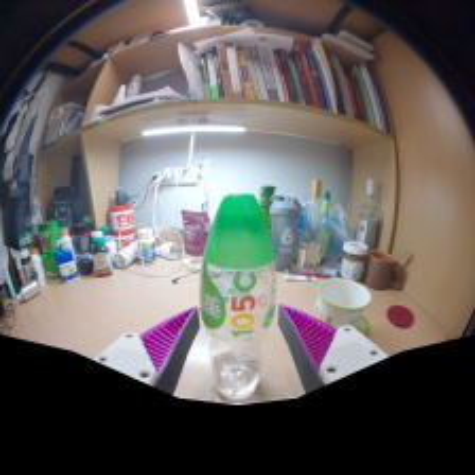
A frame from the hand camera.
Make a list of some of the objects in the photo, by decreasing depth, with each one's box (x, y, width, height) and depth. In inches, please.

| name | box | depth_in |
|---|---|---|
| red white container | [110, 204, 24, 46] | 22.3 |
| gray shaker bottle | [269, 195, 32, 76] | 19.2 |
| clear glass bottle | [356, 178, 26, 72] | 18.8 |
| brown mug | [365, 250, 38, 41] | 14.9 |
| white green mug | [314, 278, 57, 57] | 11.3 |
| green capped plastic bottle | [201, 195, 75, 206] | 4.7 |

